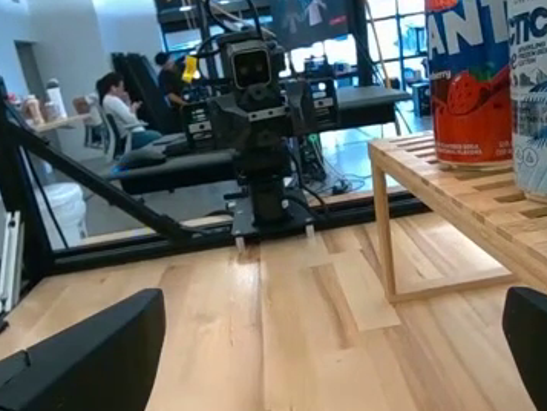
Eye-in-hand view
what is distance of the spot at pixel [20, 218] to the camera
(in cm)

74.1

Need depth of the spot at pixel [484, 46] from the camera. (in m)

0.283

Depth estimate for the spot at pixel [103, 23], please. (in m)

5.128

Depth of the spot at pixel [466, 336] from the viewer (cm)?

42.9

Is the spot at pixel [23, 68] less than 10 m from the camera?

Yes.

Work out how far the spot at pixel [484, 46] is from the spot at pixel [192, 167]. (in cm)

96.1

